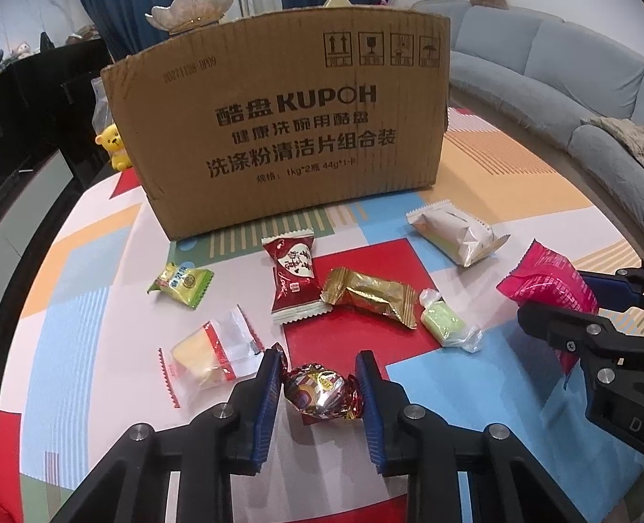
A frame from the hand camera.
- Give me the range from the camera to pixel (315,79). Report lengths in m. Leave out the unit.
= 0.150
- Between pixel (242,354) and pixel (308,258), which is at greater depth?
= pixel (308,258)
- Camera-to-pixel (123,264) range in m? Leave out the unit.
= 0.211
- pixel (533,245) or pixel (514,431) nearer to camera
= pixel (514,431)
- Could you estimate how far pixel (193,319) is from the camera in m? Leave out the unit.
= 0.167
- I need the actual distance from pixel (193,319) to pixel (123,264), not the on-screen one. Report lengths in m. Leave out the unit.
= 0.110
